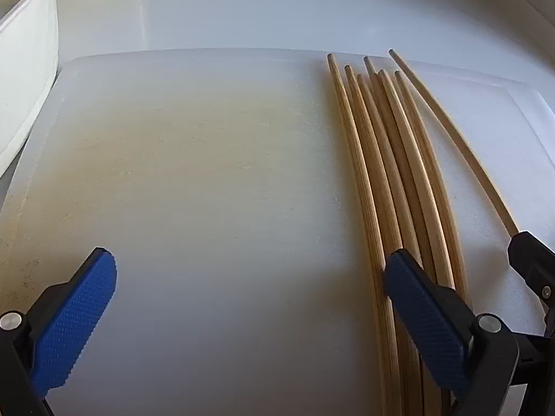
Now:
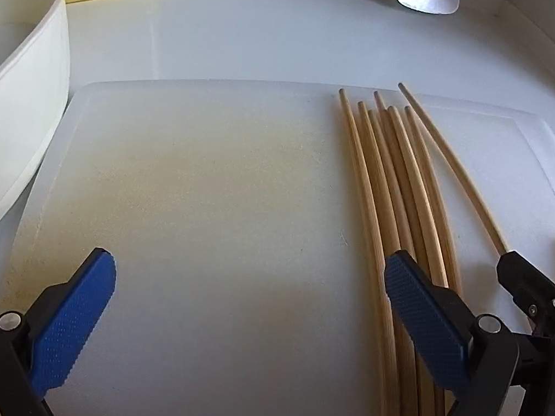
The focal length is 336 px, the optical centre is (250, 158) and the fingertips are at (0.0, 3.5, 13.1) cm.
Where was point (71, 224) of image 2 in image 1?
[56, 192]
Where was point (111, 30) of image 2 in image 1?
[99, 9]
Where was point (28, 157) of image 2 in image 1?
[14, 128]
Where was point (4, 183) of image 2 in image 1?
out of view
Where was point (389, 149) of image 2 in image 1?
[380, 112]
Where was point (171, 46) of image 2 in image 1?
[159, 20]
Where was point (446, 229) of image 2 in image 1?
[445, 199]
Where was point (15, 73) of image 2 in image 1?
[1, 38]
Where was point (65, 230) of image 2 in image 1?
[50, 199]
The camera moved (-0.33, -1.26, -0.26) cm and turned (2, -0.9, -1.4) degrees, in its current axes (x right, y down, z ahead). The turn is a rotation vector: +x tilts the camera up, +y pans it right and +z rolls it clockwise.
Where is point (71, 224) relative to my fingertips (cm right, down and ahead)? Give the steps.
Same point in image 1: (56, 192)
Lens distortion: too large to triangulate
Depth ≈ 13.8 cm
Right of the camera ≈ -8.3 cm
Down from the camera ≈ 3.1 cm
Offset = (right, down, depth) - fingertips = (-8.3, 3.1, 13.8) - (0.0, 3.5, 13.1) = (-8.3, -0.4, 0.7) cm
If I closed now, would that point be between the fingertips? no
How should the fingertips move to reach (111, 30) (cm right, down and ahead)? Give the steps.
Same point in image 1: (99, 9)
Lens distortion: too large to triangulate
Depth ≈ 26.4 cm
Right of the camera ≈ -12.3 cm
Down from the camera ≈ -11.3 cm
Offset = (right, down, depth) - fingertips = (-12.3, -11.3, 26.4) - (0.0, 3.5, 13.1) = (-12.3, -14.8, 13.3) cm
If I closed now, would that point be between the fingertips? no
